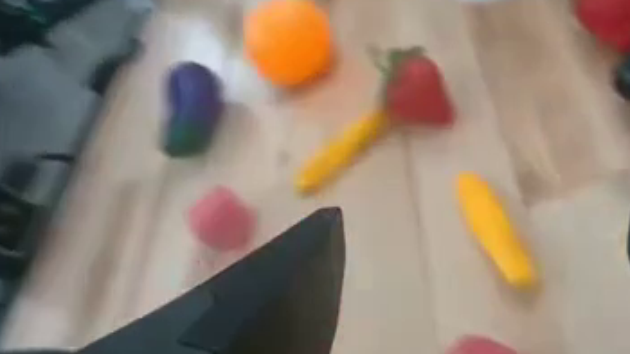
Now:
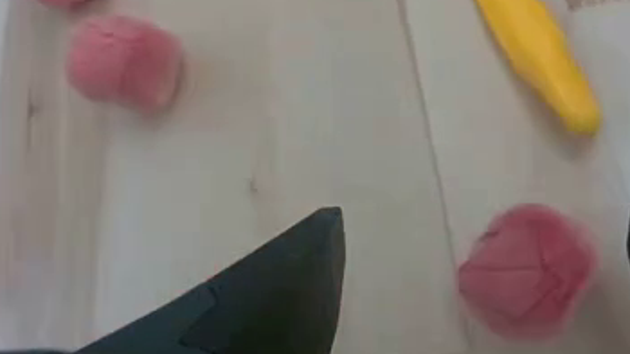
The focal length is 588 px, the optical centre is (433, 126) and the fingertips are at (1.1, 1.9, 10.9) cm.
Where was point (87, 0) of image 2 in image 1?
[239, 243]
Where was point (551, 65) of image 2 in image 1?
[501, 246]
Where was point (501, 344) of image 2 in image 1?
out of view
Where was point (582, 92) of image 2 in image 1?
[518, 263]
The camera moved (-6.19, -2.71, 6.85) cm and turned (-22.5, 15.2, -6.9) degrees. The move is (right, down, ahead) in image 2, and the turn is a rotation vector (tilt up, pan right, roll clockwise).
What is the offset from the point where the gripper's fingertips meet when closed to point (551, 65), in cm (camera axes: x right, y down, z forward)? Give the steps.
In image 1: (501, 246)
Lens distortion: small
Without the rotation = (501, 246) rotated by (22.5, -15.2, 6.9) degrees = (342, 9)
Parallax in x = 342 - 551 = -209 px
Pixels from centre = 342 - 433 = -91 px
Depth = (focal length × move right - pixels from centre × move ahead) / parallax = (588 × (-6.19) - (-91) × 6.85) / (-209) = (-3639.72 - (-623.35)) / (-209) = -3016.37 / (-209) = 14.4 cm
Right of the camera = (x - centre x) × depth / focal length = (551 - 433) × 14.4 / 588 = 2.9 cm
Down from the camera = (y - centre y) × depth / focal length = (65 - 126) × 14.4 / 588 = -1.5 cm
From the fingertips = (right, down, depth) - fingertips = (2.9, -1.5, 14.4) - (1.1, 1.9, 10.9) = (1.8, -3.4, 3.5) cm
Would the fingertips close on that exact spot? no
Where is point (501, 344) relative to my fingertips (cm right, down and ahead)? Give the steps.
In image 1: out of view, so can't triangulate
Estimated depth ≈ 13.2 cm
Right of the camera = (x - centre x) × depth / focal length = (501 - 433) × 13.2 / 588 = 1.5 cm
Down from the camera = (y - centre y) × depth / focal length = (344 - 126) × 13.2 / 588 = 4.9 cm
From the fingertips = (right, down, depth) - fingertips = (1.5, 4.9, 13.2) - (1.1, 1.9, 10.9) = (0.4, 3.0, 2.3) cm
Would the fingertips close on that exact spot? no
